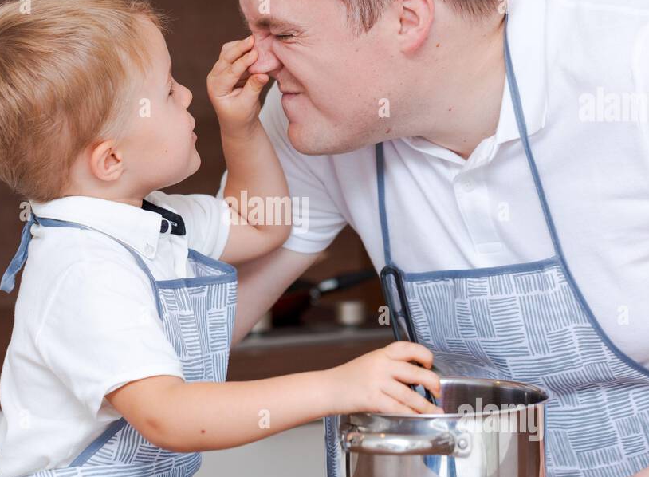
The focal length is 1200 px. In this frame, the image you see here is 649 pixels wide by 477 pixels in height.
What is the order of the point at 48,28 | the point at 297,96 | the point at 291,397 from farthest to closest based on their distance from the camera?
1. the point at 297,96
2. the point at 48,28
3. the point at 291,397

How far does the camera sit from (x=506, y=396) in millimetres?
956

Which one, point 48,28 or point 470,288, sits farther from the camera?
point 470,288

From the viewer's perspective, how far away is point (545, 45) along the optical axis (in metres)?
1.25

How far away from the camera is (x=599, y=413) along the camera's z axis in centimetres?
129

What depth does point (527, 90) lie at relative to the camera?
1246 millimetres

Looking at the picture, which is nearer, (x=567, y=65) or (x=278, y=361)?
(x=567, y=65)

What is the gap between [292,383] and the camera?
898 mm

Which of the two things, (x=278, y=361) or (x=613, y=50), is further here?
(x=278, y=361)

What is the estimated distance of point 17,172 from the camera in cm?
110

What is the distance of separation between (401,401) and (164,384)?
201 millimetres

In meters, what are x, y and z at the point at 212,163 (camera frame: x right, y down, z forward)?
(-0.22, -0.15, 2.31)

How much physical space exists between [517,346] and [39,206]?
51cm

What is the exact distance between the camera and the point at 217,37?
232cm

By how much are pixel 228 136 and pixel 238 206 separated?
3.3 inches

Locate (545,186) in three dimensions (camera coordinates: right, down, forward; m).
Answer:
(0.23, -0.05, 1.26)

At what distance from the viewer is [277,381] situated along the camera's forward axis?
36.1 inches

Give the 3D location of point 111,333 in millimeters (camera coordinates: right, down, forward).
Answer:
(-173, 77, 965)

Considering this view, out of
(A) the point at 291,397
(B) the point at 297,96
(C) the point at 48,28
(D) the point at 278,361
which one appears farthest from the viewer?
(D) the point at 278,361

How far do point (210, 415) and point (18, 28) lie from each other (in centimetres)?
42

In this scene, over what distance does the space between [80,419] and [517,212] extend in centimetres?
51

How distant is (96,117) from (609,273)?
550mm

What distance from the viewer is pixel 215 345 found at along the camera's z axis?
117cm
